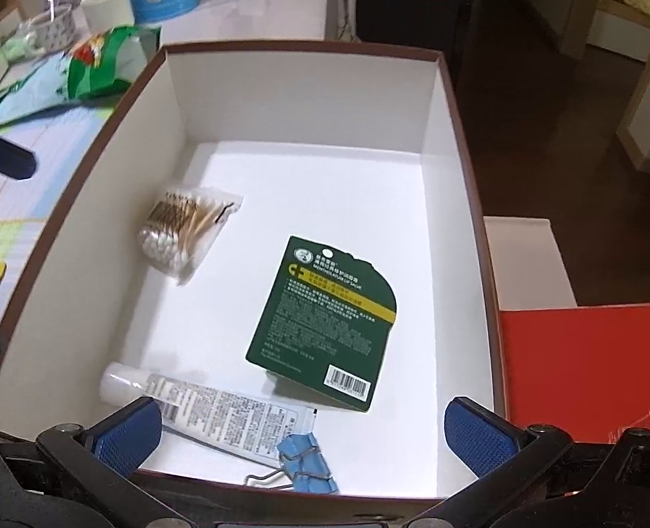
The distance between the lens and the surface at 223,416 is 26.3 cm.
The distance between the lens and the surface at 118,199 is 30.5 cm.
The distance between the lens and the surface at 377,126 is 41.4 cm.
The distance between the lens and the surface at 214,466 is 25.5 cm.
